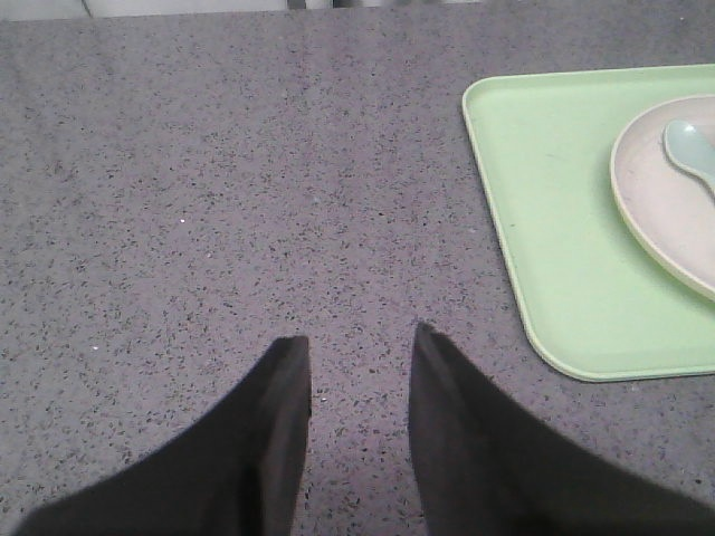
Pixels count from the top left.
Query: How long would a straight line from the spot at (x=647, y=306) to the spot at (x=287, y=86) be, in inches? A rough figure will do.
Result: About 13 in.
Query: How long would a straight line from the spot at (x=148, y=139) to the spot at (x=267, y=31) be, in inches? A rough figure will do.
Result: About 7 in.
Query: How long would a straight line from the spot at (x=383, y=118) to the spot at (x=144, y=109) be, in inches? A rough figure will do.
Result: About 8 in.
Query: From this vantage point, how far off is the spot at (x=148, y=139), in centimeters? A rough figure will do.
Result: It's 43 cm away.
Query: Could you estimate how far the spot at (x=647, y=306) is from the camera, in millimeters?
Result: Close to 332 mm.
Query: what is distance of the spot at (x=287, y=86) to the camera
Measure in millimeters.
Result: About 473 mm.
